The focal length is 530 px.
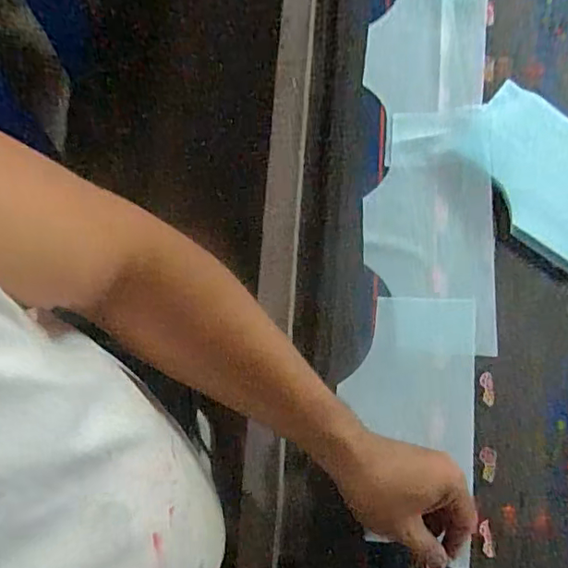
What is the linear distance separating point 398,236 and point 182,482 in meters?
0.37

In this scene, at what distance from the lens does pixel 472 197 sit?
0.62 metres

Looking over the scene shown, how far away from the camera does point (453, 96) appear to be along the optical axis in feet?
2.16

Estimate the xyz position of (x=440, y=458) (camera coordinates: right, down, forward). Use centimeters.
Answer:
(13.0, 14.8, 42.2)

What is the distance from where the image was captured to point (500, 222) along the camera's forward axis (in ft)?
1.98

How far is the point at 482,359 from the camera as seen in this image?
548mm

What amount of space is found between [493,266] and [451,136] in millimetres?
159

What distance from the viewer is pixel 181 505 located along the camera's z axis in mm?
353

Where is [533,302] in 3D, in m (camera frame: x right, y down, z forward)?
(0.267, 0.025, 0.570)

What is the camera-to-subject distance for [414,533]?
1.295 ft

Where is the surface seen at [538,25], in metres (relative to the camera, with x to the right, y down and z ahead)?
(0.305, -0.295, 0.703)

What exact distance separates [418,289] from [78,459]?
412mm

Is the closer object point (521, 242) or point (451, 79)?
point (521, 242)

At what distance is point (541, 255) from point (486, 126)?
0.524 feet

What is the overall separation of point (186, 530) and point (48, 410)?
0.513 ft

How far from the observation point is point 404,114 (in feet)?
2.18

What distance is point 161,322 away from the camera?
1.242 ft

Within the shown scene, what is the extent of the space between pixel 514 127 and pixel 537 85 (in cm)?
7.1

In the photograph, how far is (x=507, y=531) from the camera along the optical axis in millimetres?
479
